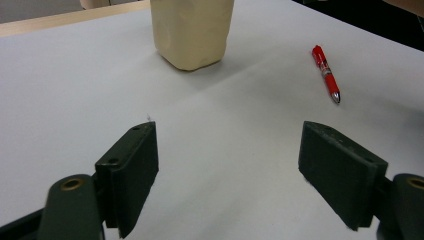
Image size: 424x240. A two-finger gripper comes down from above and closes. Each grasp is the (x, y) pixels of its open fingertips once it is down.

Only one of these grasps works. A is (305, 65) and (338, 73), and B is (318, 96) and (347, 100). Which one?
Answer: A

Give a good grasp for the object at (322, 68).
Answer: [[309, 70], [336, 73]]

